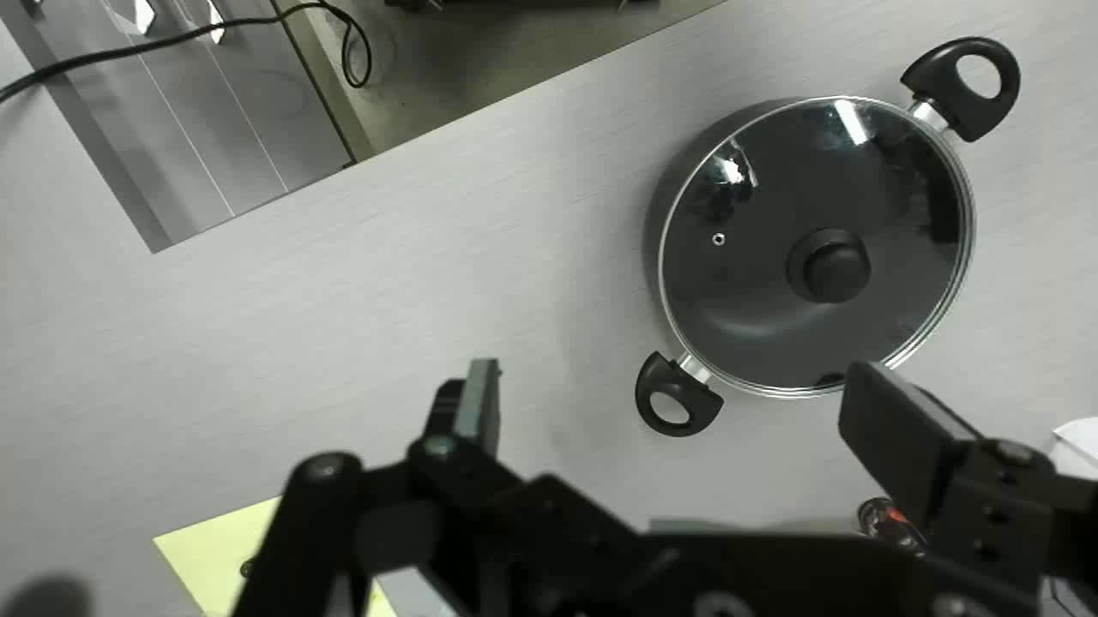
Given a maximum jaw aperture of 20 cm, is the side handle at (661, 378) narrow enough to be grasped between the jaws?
yes
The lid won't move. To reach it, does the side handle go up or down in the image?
up
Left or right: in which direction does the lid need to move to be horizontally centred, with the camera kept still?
left
